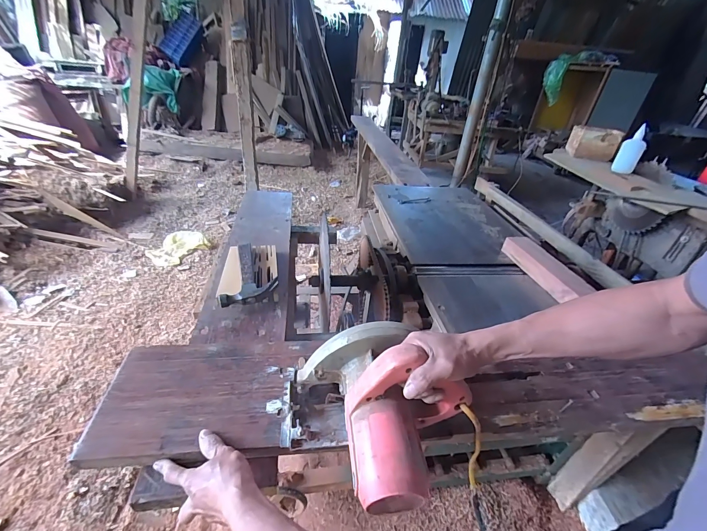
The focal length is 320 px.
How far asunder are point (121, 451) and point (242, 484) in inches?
7.99

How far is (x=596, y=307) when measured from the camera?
0.39m

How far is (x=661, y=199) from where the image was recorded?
1.15 m

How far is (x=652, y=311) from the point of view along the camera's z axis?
1.207 ft

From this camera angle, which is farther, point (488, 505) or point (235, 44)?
point (235, 44)

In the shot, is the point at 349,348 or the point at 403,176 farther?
the point at 403,176

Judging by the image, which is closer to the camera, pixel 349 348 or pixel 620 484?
pixel 349 348

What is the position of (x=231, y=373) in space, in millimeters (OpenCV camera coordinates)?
(-206, 182, 550)

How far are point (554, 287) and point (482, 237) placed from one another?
0.34 m

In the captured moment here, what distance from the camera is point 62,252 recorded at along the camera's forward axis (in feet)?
6.98

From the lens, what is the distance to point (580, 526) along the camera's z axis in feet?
3.66

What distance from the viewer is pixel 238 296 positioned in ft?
2.31

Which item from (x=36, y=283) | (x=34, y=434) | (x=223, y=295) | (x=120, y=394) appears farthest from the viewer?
(x=36, y=283)

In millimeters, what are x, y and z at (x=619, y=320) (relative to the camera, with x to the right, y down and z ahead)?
(311, 64, 379)

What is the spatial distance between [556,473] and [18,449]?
191.4cm

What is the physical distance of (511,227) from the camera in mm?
1288

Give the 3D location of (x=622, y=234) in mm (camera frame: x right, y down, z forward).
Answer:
(1226, -139, 1477)

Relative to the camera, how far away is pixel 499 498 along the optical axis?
1128 mm

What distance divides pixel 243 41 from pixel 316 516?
257.9 cm

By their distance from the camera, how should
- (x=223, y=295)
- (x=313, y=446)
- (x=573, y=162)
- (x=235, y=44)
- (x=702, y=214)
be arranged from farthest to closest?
(x=235, y=44)
(x=573, y=162)
(x=702, y=214)
(x=223, y=295)
(x=313, y=446)

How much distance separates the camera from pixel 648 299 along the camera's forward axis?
37.3 centimetres

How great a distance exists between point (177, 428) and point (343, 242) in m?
2.23

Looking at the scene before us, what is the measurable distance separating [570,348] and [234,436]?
1.525 ft
